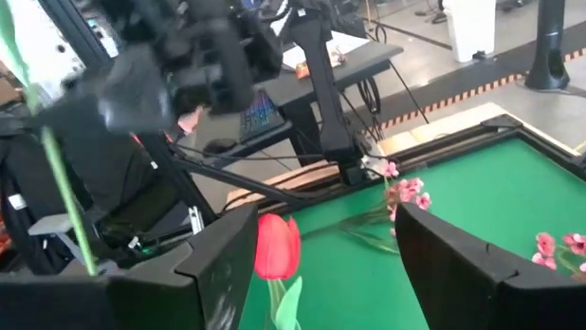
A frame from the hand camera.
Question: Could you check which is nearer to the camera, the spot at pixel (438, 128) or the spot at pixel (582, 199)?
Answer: the spot at pixel (582, 199)

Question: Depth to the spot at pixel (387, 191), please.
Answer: 62.8 cm

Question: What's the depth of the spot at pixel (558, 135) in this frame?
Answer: 178.3 cm

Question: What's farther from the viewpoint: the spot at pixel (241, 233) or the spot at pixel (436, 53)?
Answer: the spot at pixel (436, 53)

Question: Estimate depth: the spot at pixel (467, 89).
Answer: 260.2 cm

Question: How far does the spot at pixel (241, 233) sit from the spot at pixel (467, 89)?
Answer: 302.3 cm

